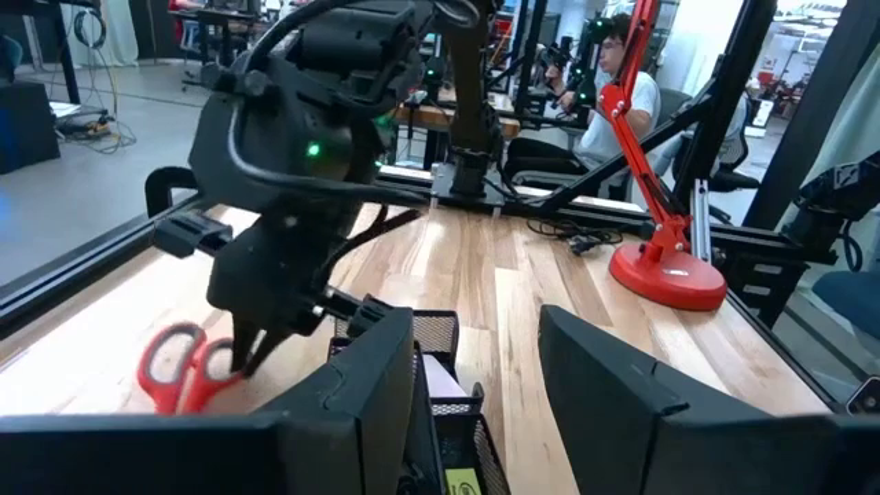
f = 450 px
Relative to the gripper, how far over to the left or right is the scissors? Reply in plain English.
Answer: Probably 8.7 in to the left.
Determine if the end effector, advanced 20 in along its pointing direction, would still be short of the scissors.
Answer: nope
